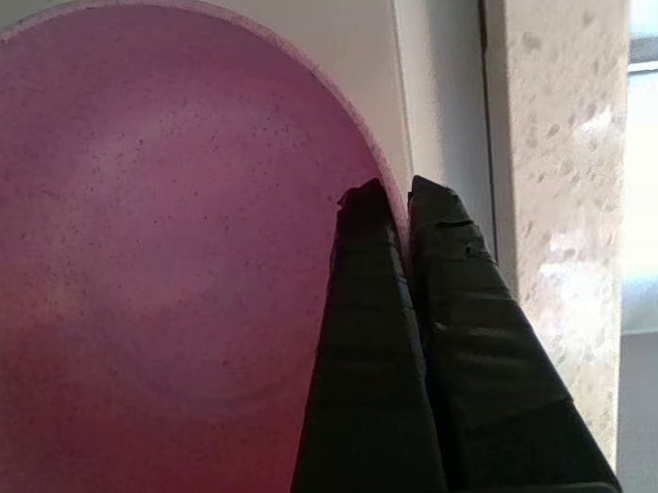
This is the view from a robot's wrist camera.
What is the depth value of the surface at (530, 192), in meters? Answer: 0.222 m
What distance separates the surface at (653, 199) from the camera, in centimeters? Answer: 84.7 cm
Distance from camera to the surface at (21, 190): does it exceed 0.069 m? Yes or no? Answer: Yes
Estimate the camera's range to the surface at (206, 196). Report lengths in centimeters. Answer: 17.5 cm
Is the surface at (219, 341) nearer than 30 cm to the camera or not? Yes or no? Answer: Yes
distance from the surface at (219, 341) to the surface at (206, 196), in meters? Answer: 0.041 m
